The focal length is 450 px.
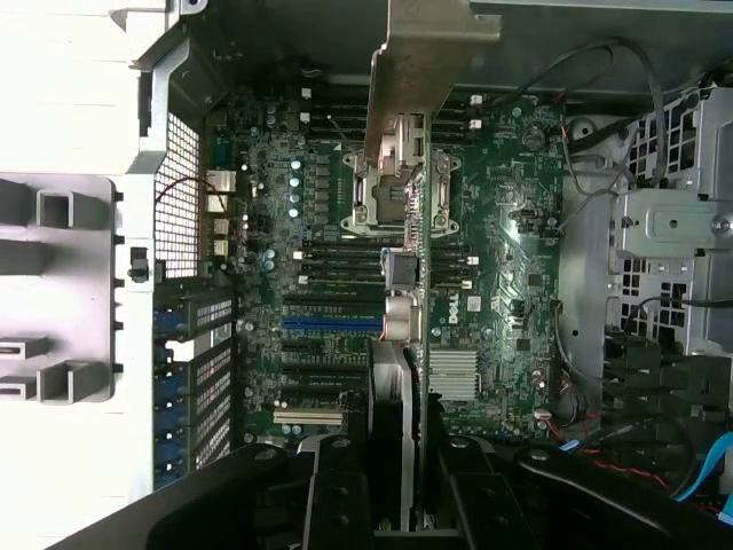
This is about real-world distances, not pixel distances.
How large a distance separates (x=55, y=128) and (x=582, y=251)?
0.493 metres

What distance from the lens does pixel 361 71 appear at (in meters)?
0.370

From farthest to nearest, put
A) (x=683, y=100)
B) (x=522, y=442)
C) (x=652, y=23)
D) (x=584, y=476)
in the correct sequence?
(x=522, y=442), (x=683, y=100), (x=652, y=23), (x=584, y=476)

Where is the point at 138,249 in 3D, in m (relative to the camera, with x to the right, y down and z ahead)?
(-0.124, -0.017, 0.245)

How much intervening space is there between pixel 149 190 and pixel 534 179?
30.8cm

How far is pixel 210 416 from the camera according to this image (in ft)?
1.094

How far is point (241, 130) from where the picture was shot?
389 mm

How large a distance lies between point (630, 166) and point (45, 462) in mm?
605

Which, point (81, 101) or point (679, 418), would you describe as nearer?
point (679, 418)

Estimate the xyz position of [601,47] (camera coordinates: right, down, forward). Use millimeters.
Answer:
(162, -160, 305)

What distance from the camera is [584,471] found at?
97mm

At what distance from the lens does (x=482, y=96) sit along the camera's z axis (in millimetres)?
380

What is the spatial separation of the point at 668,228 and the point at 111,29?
0.492 meters

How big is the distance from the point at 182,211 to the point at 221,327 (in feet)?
0.314

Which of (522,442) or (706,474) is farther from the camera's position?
(522,442)

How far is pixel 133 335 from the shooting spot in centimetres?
24.7

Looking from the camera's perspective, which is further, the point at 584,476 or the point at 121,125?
the point at 121,125

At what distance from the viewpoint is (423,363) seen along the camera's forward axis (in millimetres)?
124

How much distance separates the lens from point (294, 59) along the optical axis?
0.347m

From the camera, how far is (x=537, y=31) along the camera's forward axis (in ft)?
0.950

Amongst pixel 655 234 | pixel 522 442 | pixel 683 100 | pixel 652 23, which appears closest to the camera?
pixel 652 23

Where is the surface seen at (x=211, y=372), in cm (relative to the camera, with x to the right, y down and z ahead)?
(-11.4, 6.9, 33.4)

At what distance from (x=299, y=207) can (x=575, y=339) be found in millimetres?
277
